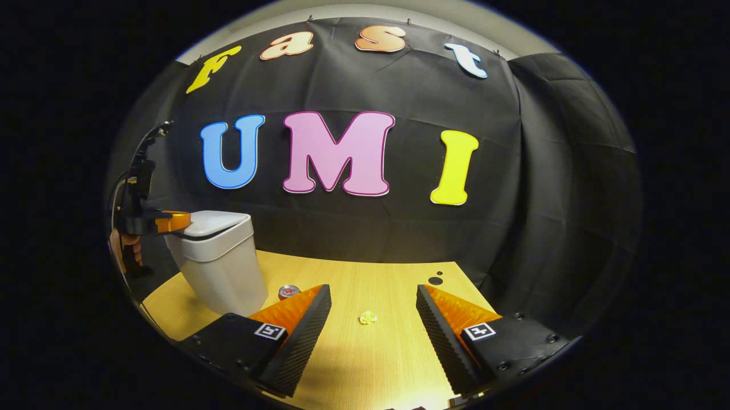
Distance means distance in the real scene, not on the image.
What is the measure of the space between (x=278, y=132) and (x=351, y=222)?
1.504 feet

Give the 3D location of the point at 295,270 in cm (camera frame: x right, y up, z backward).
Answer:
(-28.0, -27.1, -64.1)

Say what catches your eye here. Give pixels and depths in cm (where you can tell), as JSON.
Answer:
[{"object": "desktop", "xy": [365, 353]}, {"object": "crumpled paper", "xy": [368, 317], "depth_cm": 42.9}]

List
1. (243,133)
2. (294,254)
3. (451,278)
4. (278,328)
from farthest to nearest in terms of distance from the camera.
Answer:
(294,254) → (451,278) → (243,133) → (278,328)

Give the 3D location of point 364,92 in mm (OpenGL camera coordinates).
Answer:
(-8, 446, -492)

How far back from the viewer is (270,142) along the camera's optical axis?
529 millimetres

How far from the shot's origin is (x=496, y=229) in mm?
728

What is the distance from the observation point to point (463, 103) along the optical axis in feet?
1.691

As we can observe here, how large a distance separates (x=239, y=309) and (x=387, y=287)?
0.487m

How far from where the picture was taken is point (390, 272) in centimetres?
69.0

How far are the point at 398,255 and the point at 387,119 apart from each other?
609 millimetres

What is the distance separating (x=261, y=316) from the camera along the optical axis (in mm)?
83

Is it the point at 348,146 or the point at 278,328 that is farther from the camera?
the point at 348,146

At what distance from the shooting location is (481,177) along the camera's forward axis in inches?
24.79

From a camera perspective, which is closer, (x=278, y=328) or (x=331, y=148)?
(x=278, y=328)

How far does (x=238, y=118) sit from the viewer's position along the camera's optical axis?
1.551ft

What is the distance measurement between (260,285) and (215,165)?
0.543 meters

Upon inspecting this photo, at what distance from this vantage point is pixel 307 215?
657 millimetres
